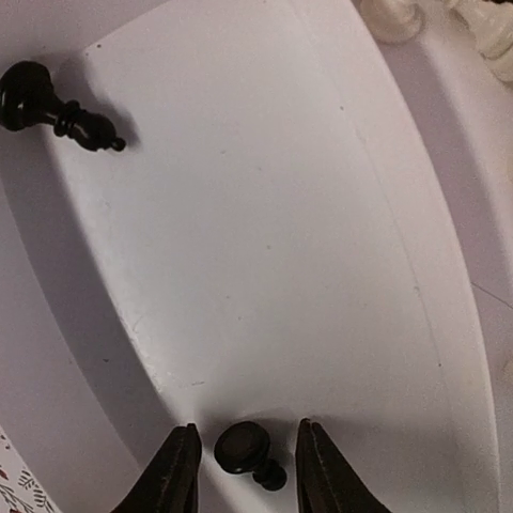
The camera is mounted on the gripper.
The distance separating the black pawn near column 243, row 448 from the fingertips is 0.006 meters.
